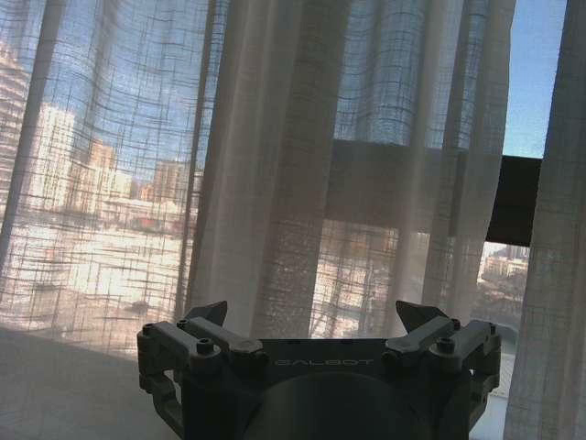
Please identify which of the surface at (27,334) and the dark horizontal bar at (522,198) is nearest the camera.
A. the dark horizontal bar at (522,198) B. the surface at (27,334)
A. the dark horizontal bar at (522,198)

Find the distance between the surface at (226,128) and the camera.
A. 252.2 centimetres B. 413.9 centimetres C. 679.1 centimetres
A. 252.2 centimetres

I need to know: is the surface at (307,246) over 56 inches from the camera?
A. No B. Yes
B. Yes

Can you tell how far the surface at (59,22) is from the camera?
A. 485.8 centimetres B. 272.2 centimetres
B. 272.2 centimetres

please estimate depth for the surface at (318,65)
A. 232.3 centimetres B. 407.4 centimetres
A. 232.3 centimetres

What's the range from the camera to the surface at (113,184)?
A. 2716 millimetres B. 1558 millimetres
A. 2716 millimetres

